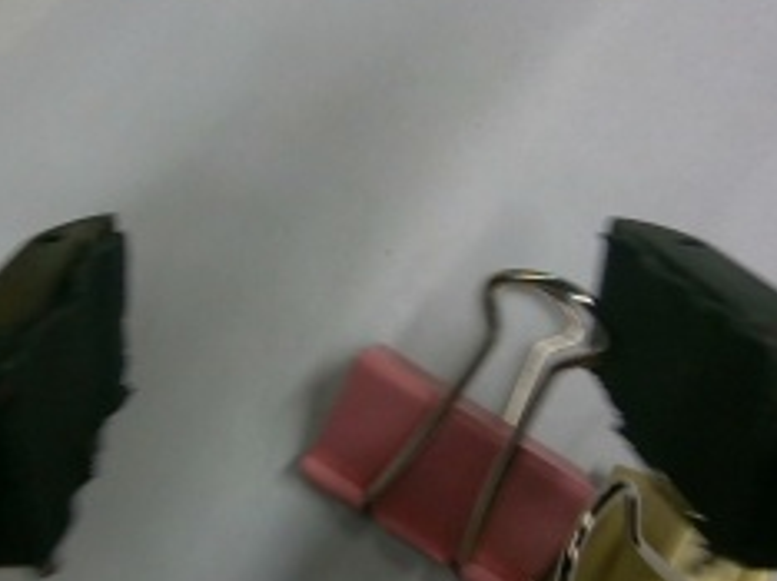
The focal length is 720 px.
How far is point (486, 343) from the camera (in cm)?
13.9
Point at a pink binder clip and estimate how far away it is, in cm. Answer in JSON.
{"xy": [430, 463], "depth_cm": 11.7}
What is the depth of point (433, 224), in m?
0.147
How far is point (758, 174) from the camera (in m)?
0.150
